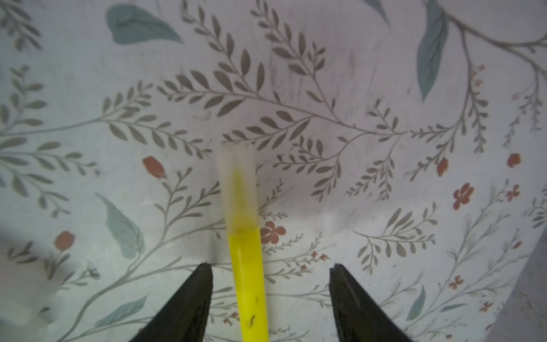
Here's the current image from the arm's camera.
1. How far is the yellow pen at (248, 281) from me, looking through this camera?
10 centimetres
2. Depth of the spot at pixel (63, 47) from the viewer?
6 centimetres
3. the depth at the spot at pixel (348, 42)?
8 centimetres
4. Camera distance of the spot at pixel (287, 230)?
10 centimetres
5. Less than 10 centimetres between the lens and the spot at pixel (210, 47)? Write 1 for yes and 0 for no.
1
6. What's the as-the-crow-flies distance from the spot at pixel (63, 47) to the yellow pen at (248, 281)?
11 centimetres
